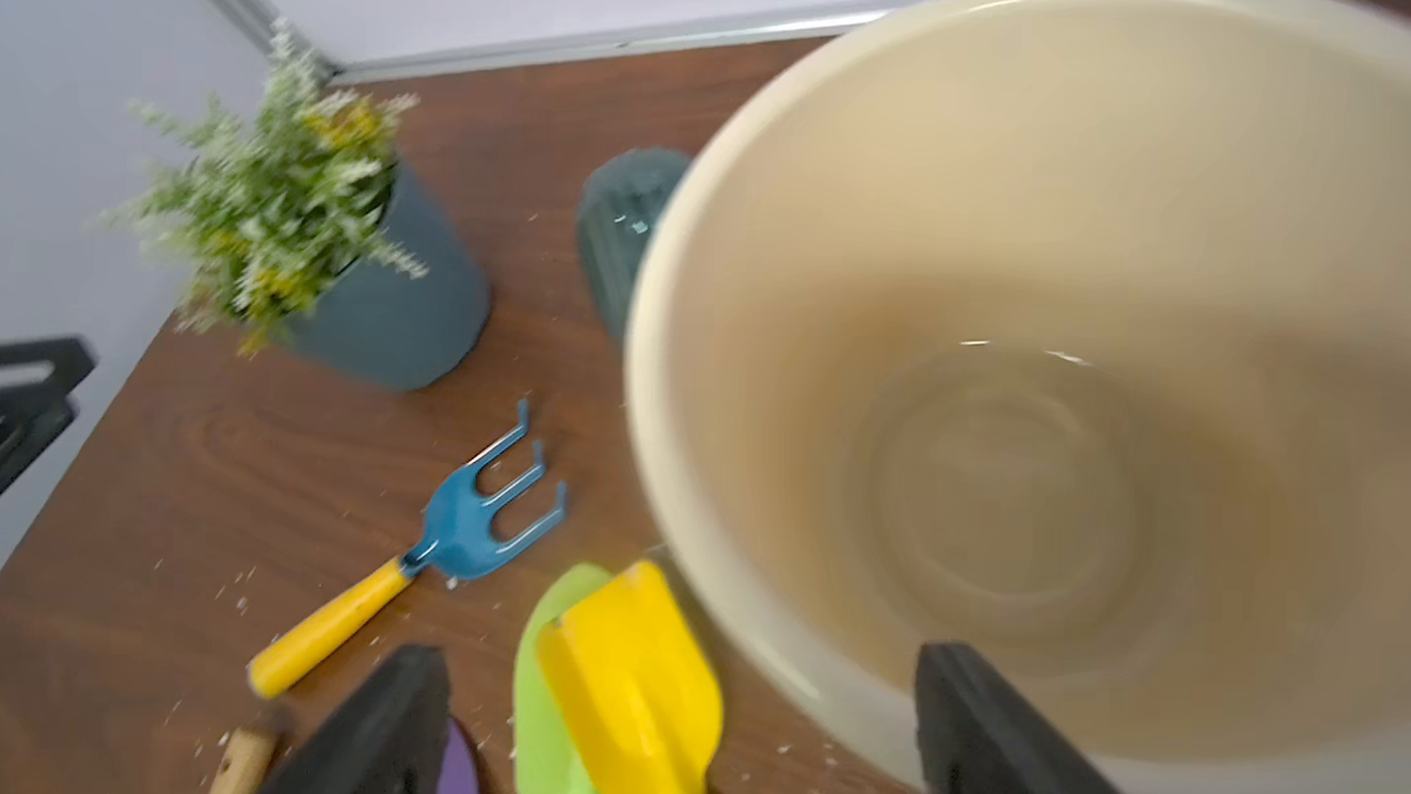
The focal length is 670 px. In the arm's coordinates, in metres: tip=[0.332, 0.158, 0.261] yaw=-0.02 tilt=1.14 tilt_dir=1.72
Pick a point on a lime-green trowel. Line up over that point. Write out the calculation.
Lime-green trowel: at (549, 774)
Going straight down, the gripper lands at: (863, 792)
Gap right in the image ≈ -0.146 m
Gap up in the image ≈ 0.008 m
Image right, in the arm's axes = (cos(yaw), sin(yaw)) = (cos(-0.02), sin(-0.02)) = (1.000, -0.020)
Image up, in the arm's axes = (-sin(yaw), cos(yaw)) = (0.020, 1.000)
Move = gap right × image right + gap up × image up = -0.146 × (1.000, -0.020) + 0.008 × (0.020, 1.000) = (-0.146, 0.011) m
New position = tip + move = (0.332, 0.158) + (-0.146, 0.011) = (0.186, 0.169) m
Length of the move = √((-0.146)² + 0.011²) = 0.146 m
Lined up before moving (within 0.02 m)? 0.146 ≥ 0.02, so no
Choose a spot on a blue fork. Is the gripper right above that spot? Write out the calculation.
Blue fork: at (463, 551)
Going straight down, the gripper lands at: (863, 792)
Gap right in the image ≈ -0.209 m
Gap up in the image ≈ 0.112 m
Image right, in the arm's axes = (cos(yaw), sin(yaw)) = (cos(-0.02), sin(-0.02)) = (1.000, -0.020)
Image up, in the arm's axes = (-sin(yaw), cos(yaw)) = (0.020, 1.000)
Move = gap right × image right + gap up × image up = -0.209 × (1.000, -0.020) + 0.112 × (0.020, 1.000) = (-0.207, 0.116) m
New position = tip + move = (0.332, 0.158) + (-0.207, 0.116) = (0.125, 0.274) m
Length of the move = √((-0.207)² + 0.116²) = 0.237 m
Lined up (within 0.02 m)? 0.237 ≥ 0.02, so no
